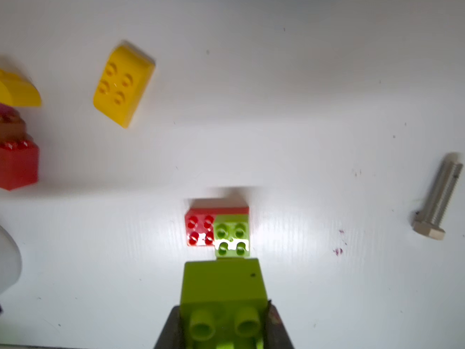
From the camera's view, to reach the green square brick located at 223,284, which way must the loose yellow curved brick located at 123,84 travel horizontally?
right
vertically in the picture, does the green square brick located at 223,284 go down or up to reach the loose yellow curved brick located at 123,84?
up
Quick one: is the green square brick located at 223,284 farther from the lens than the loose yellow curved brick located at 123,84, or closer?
closer
